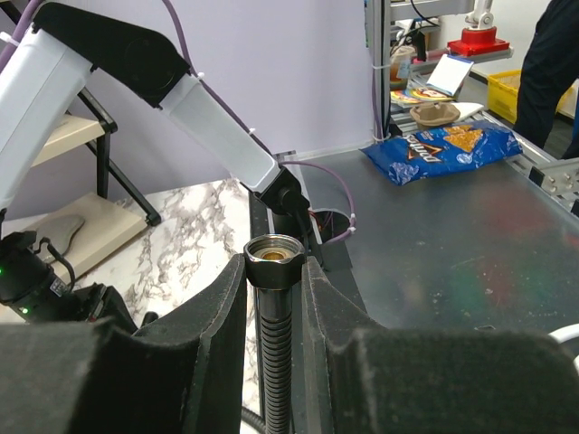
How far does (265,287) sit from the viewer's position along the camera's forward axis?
0.137m

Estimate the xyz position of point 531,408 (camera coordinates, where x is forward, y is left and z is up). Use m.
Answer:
(0.030, -0.021, -0.016)

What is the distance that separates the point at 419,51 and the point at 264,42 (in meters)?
0.698

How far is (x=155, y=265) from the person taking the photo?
2.089 ft

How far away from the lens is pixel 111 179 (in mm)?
802

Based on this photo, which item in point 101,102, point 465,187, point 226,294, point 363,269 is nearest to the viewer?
point 226,294

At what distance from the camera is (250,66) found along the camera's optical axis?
29.55 inches

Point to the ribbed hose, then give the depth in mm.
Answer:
(272, 363), 160 mm

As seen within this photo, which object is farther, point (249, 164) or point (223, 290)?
point (249, 164)

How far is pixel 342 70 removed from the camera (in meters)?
0.773

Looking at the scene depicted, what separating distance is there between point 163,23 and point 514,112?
2.526 metres

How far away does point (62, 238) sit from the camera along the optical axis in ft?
2.213

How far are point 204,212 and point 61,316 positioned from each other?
14.28 inches

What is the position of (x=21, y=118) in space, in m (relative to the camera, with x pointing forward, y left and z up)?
(0.327, 0.253, 0.096)

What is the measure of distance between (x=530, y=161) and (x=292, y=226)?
0.495 m

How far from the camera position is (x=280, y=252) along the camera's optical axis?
14.6cm

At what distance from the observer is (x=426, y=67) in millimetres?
1174

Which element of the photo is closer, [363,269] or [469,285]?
[469,285]
